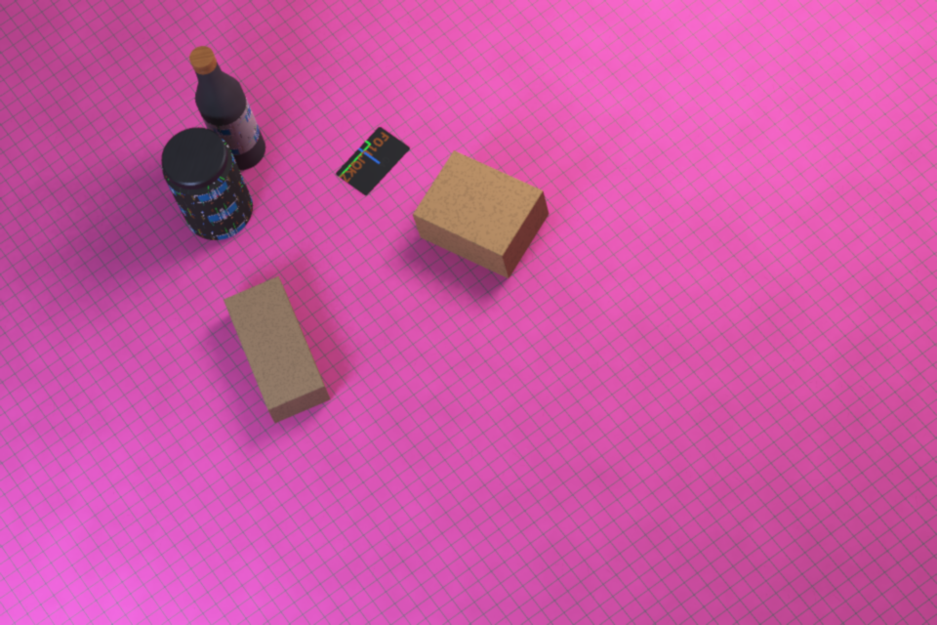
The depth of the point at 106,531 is 11.2 ft.
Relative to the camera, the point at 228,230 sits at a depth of 11.7 ft.
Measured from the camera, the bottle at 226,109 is 11.5 ft away.
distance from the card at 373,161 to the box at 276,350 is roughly 1.0 ft
